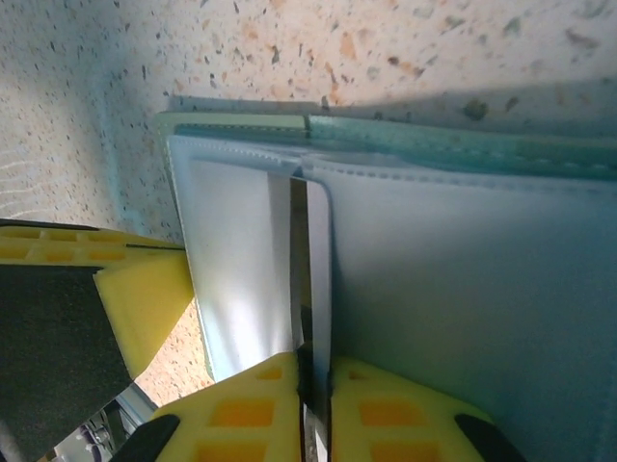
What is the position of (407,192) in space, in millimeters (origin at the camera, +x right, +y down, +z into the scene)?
(16, -7, 63)

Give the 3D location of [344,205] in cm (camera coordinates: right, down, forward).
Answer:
(0.7, -0.6, 7.1)

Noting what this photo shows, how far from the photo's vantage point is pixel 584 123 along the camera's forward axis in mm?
52

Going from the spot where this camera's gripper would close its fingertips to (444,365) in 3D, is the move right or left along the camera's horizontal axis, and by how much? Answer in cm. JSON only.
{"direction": "right", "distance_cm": 2.3}

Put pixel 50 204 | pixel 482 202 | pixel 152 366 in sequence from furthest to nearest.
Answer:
pixel 50 204 > pixel 152 366 > pixel 482 202

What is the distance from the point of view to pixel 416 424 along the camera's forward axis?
0.06m

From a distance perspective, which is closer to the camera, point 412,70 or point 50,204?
point 412,70

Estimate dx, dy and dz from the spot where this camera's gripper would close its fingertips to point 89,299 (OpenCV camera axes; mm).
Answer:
(-58, -18, 3)

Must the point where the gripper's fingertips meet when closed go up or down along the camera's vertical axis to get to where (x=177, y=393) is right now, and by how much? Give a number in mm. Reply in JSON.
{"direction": "down", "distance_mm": 47}

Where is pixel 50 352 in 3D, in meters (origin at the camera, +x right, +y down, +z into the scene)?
(-0.065, 0.030, 0.094)

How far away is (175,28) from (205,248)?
63mm

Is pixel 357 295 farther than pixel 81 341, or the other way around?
pixel 81 341

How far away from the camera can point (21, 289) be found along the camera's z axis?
0.287ft

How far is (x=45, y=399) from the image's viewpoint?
0.10 m

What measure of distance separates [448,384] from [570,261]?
3.2cm

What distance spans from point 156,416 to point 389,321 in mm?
45

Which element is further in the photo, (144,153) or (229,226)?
(144,153)

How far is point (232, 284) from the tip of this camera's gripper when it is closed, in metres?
0.04

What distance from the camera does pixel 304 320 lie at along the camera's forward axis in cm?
9.0

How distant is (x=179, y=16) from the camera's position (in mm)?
100

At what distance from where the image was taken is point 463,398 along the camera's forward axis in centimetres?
6.9

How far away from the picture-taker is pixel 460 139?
0.206ft

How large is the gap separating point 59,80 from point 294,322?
156 millimetres

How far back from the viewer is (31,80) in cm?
18.6

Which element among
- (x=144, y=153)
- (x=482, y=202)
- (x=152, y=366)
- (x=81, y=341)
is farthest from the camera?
(x=152, y=366)

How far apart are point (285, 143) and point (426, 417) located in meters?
0.06
